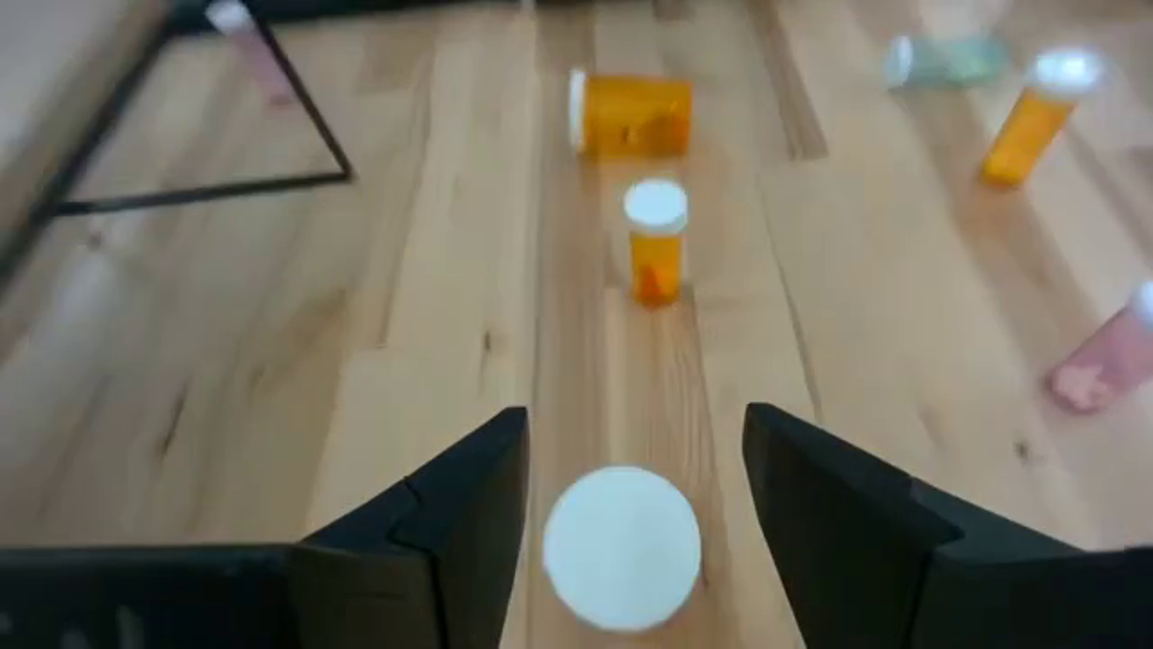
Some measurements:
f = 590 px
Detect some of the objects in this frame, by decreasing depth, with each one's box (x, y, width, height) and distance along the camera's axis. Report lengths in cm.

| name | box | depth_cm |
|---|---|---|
| pink bottle | [205, 0, 90, 105] | 40.4 |
| white round bottle cap | [883, 36, 30, 52] | 35.7 |
| orange pill bottle | [569, 70, 123, 87] | 33.2 |
| white round bottle cap | [569, 69, 18, 82] | 32.7 |
| orange pill bottle | [982, 49, 122, 137] | 26.3 |
| white round bottle cap | [1029, 49, 77, 52] | 26.2 |
| white round bottle cap | [623, 178, 65, 58] | 24.4 |
| orange pill bottle | [623, 178, 65, 128] | 24.3 |
| pink bottle | [1047, 281, 106, 132] | 21.8 |
| white round bottle cap | [542, 467, 159, 166] | 16.6 |

